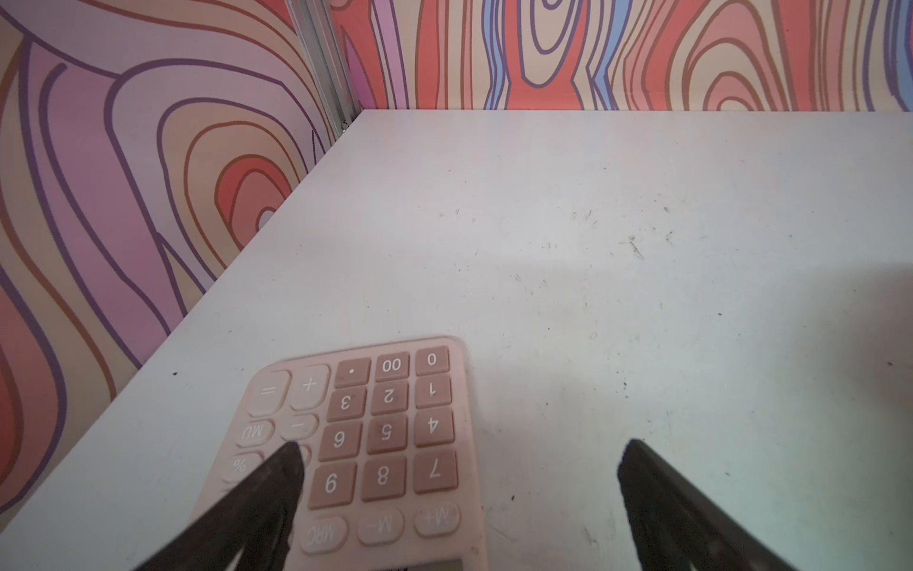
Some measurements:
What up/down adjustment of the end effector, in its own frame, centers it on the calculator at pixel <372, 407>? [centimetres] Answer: You'd move 3.4 centimetres down.
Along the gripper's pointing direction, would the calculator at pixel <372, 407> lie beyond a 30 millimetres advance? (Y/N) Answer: Y
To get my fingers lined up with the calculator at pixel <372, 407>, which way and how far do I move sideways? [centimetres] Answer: Maybe 4.1 centimetres left.
